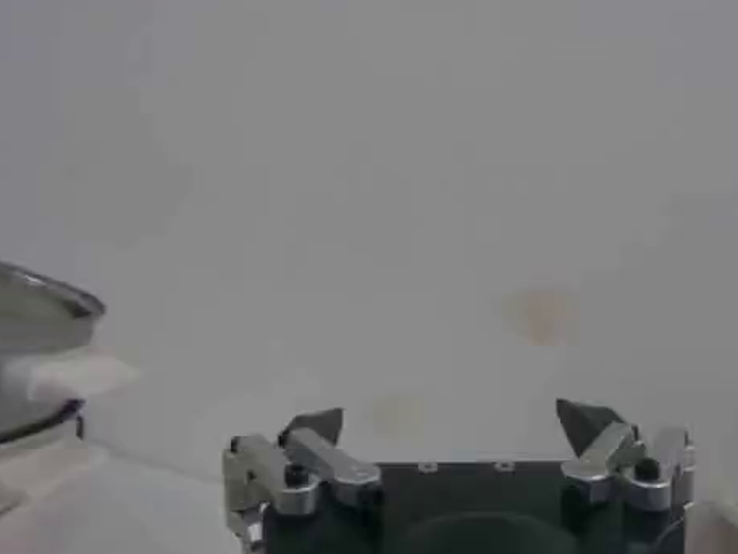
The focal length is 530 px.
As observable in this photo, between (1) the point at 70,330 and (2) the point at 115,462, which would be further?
(2) the point at 115,462

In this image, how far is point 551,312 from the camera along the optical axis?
2.152 feet

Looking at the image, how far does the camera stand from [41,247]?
0.724 meters

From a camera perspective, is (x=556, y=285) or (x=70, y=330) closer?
(x=70, y=330)

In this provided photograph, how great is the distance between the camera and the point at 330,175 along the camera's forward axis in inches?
26.49

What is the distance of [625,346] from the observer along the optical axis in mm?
651

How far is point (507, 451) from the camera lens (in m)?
0.660

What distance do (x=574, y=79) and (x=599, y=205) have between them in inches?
6.46

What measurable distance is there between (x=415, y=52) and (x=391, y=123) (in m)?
0.094

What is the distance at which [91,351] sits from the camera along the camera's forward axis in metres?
0.389

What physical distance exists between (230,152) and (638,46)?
0.540m

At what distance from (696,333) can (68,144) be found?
857mm

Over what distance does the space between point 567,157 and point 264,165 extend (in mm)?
385

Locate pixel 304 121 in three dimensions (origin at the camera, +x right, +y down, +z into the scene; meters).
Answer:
(-0.079, -0.193, 0.676)

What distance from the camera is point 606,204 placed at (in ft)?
2.136

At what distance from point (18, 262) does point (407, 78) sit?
55.2 cm

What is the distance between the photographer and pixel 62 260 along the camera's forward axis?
2.365 feet

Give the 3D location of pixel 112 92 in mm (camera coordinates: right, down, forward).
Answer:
(-327, -236, 718)

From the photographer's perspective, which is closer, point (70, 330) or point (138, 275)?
point (70, 330)

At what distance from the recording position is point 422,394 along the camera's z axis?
665 millimetres

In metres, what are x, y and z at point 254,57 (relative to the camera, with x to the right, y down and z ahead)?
(-0.141, -0.274, 0.683)
